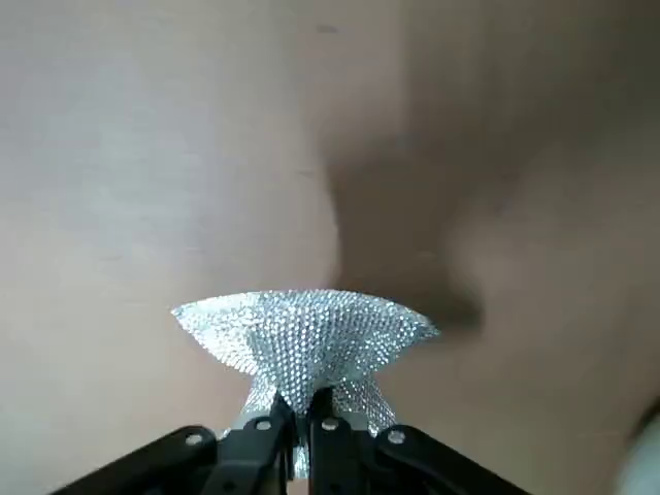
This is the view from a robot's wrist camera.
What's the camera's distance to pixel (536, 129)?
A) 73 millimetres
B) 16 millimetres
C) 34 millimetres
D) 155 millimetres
D
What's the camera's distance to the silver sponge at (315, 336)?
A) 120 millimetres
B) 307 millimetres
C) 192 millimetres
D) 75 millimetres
A
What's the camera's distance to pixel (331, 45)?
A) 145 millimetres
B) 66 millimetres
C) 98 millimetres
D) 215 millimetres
A
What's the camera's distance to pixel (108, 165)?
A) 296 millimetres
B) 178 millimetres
B
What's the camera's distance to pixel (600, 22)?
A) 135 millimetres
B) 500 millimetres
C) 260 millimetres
A
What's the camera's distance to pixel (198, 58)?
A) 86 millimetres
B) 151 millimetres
B
